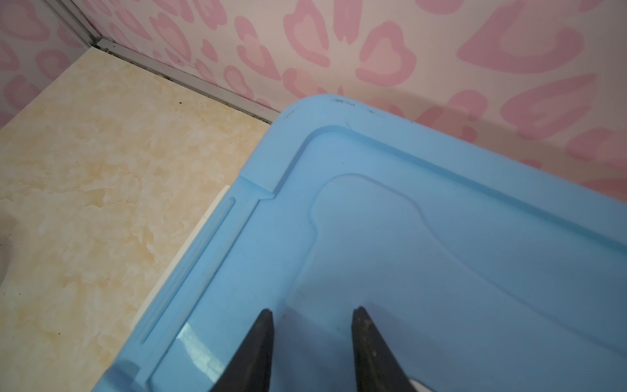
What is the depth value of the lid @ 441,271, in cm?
9.9
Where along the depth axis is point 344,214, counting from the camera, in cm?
11.1
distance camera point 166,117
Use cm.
37.2
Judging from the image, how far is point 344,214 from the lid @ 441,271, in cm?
5.0
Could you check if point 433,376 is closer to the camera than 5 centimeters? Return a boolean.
False
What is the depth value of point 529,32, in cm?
15.4
